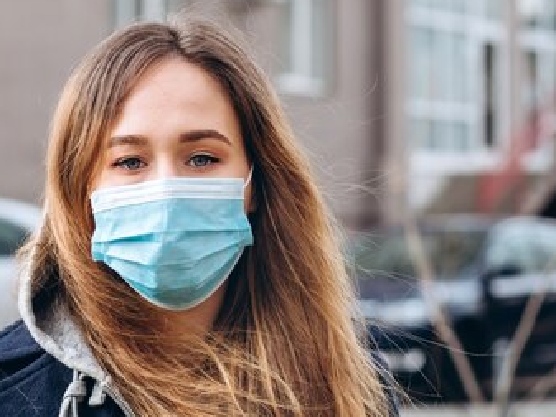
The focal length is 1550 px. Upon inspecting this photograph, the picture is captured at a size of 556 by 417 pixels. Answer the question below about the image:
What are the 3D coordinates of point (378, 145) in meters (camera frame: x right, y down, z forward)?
(1.44, -0.90, 22.38)

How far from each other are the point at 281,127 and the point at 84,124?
342 millimetres

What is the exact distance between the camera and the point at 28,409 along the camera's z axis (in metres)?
2.39

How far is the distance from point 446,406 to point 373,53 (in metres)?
11.0

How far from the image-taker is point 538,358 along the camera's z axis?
1453 centimetres

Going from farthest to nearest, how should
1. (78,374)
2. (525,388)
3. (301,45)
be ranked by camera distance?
1. (301,45)
2. (525,388)
3. (78,374)

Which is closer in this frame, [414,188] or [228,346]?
[228,346]

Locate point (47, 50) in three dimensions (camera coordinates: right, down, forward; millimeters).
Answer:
(-2601, -1786, 17357)

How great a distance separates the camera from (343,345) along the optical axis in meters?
2.59

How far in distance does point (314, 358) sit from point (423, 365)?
31.3 feet

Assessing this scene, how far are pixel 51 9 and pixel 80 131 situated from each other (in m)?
15.3

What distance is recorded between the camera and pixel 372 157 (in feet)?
73.1

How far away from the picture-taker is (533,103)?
25.9 m

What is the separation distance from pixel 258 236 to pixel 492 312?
11386 mm

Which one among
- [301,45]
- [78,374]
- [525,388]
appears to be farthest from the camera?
[301,45]

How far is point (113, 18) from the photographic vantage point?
18.6 metres

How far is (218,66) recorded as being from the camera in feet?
8.26

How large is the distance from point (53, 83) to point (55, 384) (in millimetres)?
15382

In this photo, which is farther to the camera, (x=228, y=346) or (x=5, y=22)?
(x=5, y=22)

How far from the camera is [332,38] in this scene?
2170 centimetres

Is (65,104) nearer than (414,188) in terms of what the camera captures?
Yes

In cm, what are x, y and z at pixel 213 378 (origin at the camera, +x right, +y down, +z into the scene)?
(-10, 27, 250)

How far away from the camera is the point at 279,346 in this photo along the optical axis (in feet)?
8.45
